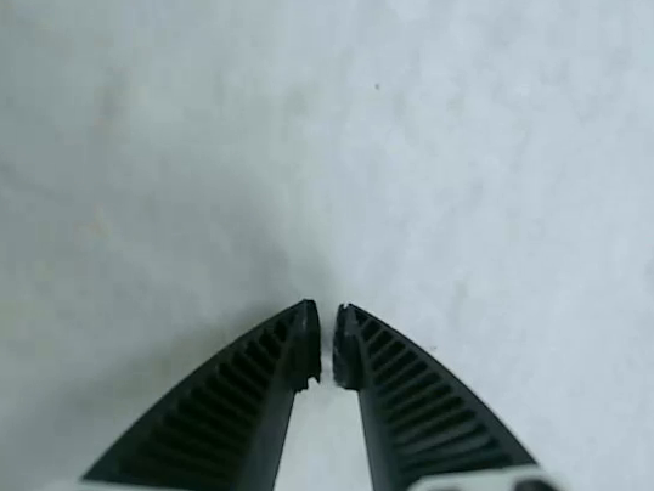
Point column 187, row 209 lies at roughly 0.133 meters from the camera.
In the real scene, point column 398, row 368 and point column 176, row 334 are separated by 0.061 meters, point to point.
How much farther point column 494, row 393 is than point column 398, row 368 from the camera: 0.060 meters.
Along the camera's viewing axis, point column 507, row 411 is 0.165 meters out.
Comparing how far point column 176, row 334 and point column 458, row 408 are from the camera, the nearer is point column 458, row 408.
The depth of point column 511, row 351 is 0.163 meters.
The real-world distance between point column 494, row 393 and point column 507, row 411 is approximately 0.008 meters.
